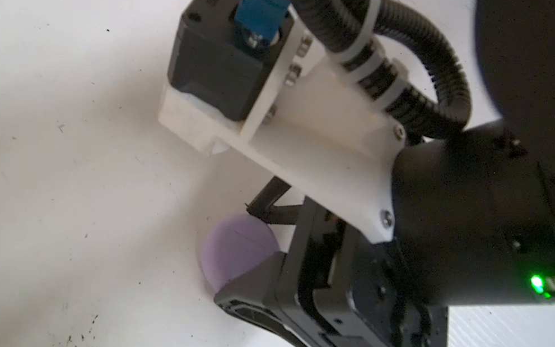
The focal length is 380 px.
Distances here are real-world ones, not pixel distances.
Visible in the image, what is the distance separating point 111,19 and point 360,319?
0.272 metres

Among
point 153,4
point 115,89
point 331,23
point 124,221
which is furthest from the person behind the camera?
point 153,4

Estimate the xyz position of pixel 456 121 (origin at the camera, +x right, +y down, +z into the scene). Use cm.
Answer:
(5.6, -1.6, 13.9)

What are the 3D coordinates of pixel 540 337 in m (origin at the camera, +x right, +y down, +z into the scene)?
(0.177, 0.107, 0.305)

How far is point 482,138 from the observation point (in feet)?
0.449

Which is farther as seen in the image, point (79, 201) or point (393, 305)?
point (79, 201)

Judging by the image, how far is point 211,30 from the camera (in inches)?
4.35

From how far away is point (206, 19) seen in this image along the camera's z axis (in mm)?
112

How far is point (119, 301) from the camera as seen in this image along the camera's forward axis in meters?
0.193

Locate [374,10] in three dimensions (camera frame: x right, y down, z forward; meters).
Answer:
(0.026, -0.043, 0.115)

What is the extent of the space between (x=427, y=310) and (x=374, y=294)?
0.107 feet

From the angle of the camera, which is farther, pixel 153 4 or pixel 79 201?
pixel 153 4

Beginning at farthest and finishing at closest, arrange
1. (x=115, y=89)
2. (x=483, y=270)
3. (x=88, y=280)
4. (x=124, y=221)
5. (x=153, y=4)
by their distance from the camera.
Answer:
1. (x=153, y=4)
2. (x=115, y=89)
3. (x=124, y=221)
4. (x=88, y=280)
5. (x=483, y=270)

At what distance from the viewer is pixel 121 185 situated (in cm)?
22.3

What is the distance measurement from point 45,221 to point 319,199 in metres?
0.160

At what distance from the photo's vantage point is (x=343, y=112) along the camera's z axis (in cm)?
13.8

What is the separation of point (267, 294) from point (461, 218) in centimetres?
6.8

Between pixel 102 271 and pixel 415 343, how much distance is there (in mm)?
154

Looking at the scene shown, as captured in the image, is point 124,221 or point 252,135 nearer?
point 252,135

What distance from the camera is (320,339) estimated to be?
0.144 metres

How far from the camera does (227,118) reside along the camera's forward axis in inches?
5.06

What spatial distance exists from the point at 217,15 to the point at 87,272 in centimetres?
15.2

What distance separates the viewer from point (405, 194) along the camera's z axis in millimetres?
141
